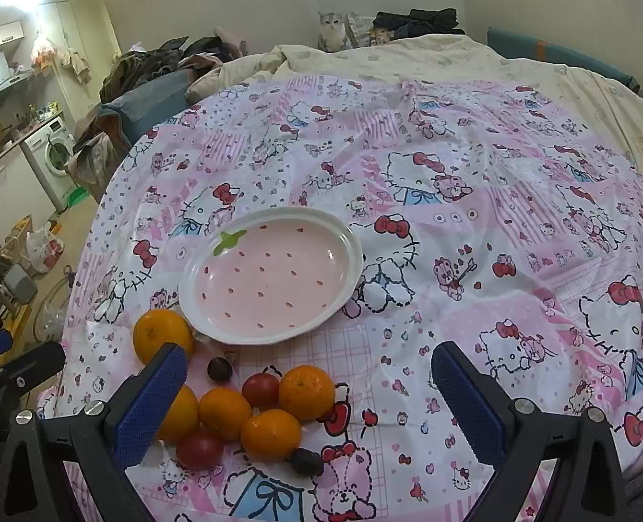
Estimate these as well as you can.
Which has the lower depth value, the spot at x=209, y=386 or the spot at x=399, y=167?
=> spot at x=209, y=386
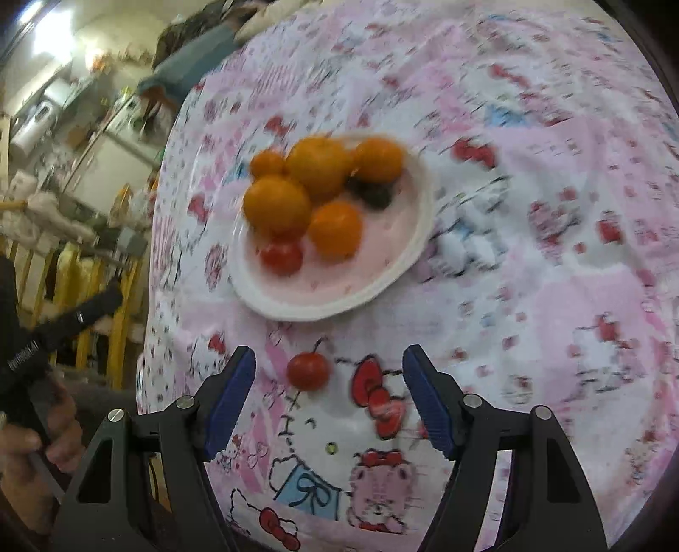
Which has the lower depth value, the spot at x=252, y=190 or the spot at x=263, y=105?
=> spot at x=252, y=190
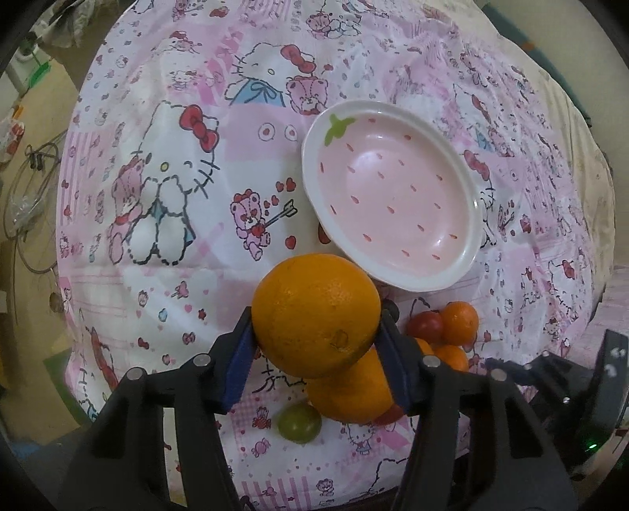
Which has the lower depth value, the spot at x=334, y=133 or the spot at x=514, y=186?
=> spot at x=334, y=133
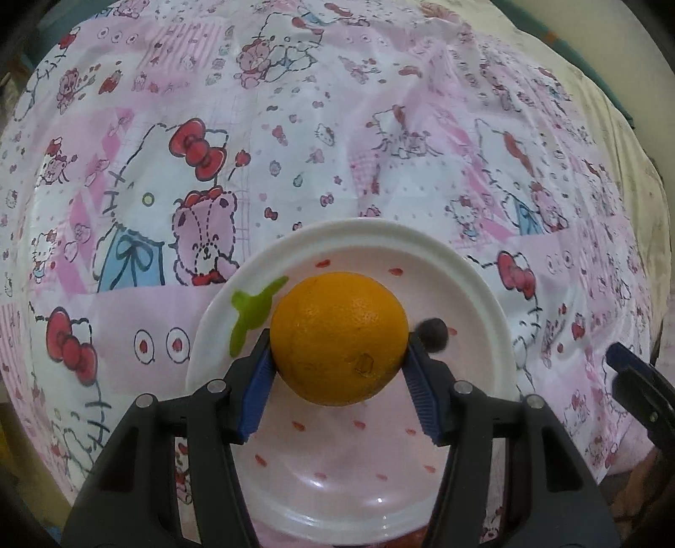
Which has the lower depth value, the spot at x=241, y=320 or the spot at x=529, y=139?
=> spot at x=241, y=320
